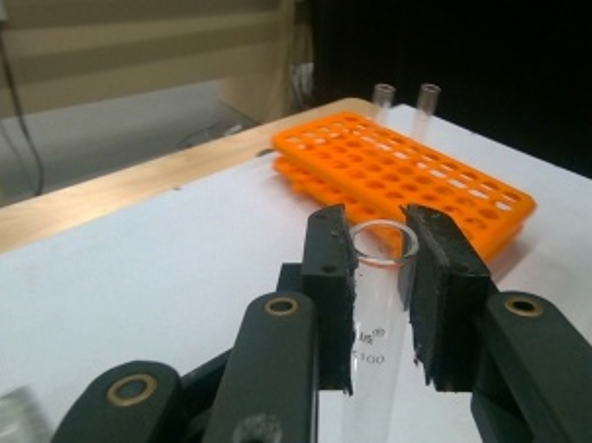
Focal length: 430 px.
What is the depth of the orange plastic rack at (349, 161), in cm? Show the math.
Actual size ≈ 24.6 cm
Edges: (281, 133), (508, 240)
Apparent size = √((508 − 281)² + (240 − 133)²) = 251 px
Depth = focal length × actual size ÷ apparent size = 430 × 24.6 ÷ 251 = 42.1 cm
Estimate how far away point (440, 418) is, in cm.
26.3
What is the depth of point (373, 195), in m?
0.37
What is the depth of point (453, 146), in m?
0.57
